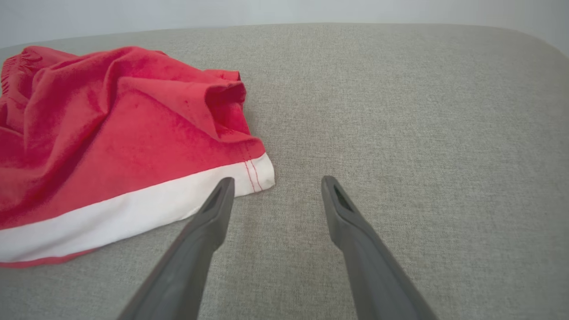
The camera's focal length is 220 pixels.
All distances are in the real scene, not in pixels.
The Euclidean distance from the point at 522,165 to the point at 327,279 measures 17.2 centimeters.
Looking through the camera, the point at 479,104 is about 18.7 centimeters away.
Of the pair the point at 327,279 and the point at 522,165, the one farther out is the point at 522,165.
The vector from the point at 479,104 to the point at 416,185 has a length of 11.5 centimeters.
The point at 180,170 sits 14.3 centimeters from the camera.
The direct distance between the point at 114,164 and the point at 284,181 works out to 11.7 centimeters.
